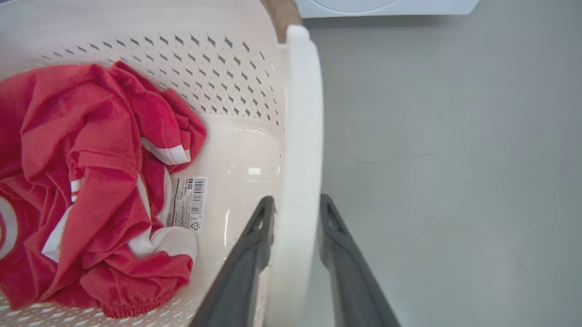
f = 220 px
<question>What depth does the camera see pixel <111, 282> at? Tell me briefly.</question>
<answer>About 15.9 cm from the camera.</answer>
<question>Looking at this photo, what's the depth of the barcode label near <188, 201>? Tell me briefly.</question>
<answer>Roughly 21.6 cm.</answer>
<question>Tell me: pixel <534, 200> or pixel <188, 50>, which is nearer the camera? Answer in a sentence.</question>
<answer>Pixel <188, 50> sits closer.</answer>
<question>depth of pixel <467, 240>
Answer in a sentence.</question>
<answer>It's 19.2 cm away.</answer>
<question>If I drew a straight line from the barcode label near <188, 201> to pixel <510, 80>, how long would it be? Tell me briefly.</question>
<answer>Roughly 33.4 cm in a straight line.</answer>
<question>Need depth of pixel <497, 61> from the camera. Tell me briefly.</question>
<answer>Close to 21.0 cm.</answer>
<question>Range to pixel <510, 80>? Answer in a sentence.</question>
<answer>It's roughly 20.5 cm from the lens.</answer>
